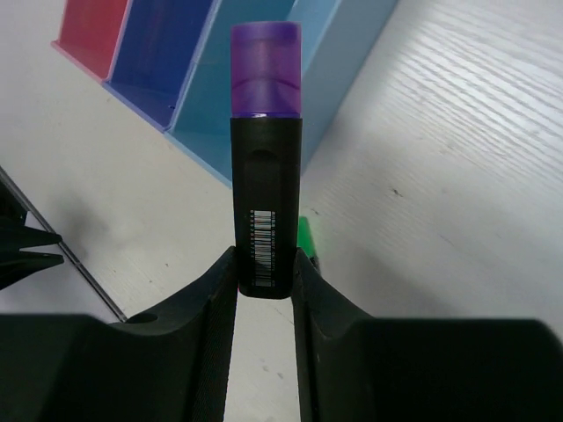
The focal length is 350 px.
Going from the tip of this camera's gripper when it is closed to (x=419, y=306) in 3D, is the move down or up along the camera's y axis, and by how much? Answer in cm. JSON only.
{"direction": "down", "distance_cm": 4.6}

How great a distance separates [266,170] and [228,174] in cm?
9.6

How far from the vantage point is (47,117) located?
1.409ft

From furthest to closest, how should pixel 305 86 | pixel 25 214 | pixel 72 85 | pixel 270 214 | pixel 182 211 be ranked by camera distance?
pixel 25 214
pixel 72 85
pixel 182 211
pixel 305 86
pixel 270 214

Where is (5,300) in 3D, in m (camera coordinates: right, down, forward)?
(-0.449, 0.137, 0.554)

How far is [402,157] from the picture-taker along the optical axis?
23.2cm

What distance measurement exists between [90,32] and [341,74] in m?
0.232

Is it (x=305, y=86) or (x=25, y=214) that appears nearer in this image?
(x=305, y=86)

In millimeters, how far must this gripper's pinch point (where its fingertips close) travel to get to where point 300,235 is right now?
114

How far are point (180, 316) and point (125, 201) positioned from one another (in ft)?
1.109

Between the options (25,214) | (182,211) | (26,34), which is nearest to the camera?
(182,211)

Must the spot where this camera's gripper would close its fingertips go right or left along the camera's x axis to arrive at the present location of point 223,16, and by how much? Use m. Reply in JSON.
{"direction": "left", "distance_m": 0.029}

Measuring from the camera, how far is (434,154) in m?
0.222

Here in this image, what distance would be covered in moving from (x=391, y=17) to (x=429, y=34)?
0.029 metres

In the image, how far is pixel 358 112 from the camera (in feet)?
0.793

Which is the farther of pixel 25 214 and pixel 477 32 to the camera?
pixel 25 214

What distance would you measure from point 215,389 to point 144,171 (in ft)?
1.012

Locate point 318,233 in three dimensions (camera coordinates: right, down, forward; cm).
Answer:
(2.8, 1.3, 26.9)

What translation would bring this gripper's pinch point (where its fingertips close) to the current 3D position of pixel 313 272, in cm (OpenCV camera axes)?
(1.7, 0.2, -3.5)

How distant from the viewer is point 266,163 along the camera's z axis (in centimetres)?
12.6

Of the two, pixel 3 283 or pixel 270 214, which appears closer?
pixel 270 214

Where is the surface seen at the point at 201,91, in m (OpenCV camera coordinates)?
(-0.055, -0.084, 0.233)

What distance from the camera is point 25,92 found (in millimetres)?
448

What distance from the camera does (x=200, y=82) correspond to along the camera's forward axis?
8.93 inches

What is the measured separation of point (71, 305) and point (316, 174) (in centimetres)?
38.9

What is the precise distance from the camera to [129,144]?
0.361 metres

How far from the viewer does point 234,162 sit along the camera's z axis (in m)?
0.130
